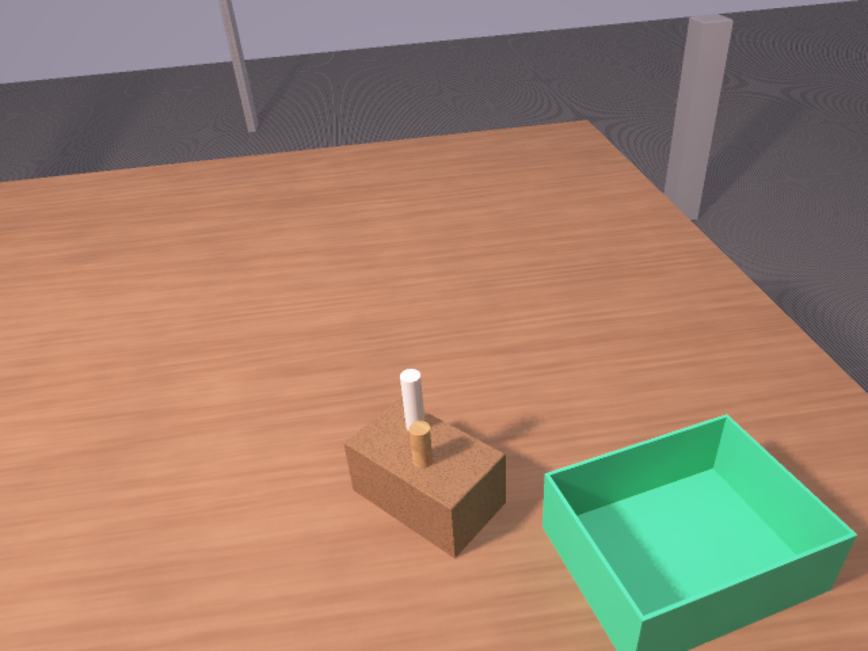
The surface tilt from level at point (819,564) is 90 degrees.
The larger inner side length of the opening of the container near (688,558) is 9.8 centimetres.
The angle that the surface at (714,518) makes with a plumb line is 90 degrees.
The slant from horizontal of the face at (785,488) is 90 degrees.
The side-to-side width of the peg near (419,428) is 1.0 centimetres.
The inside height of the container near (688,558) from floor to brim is 3.7 centimetres.
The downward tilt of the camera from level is 35 degrees.
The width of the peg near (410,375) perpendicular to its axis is 1.0 centimetres.
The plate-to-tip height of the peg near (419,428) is 2.2 centimetres.
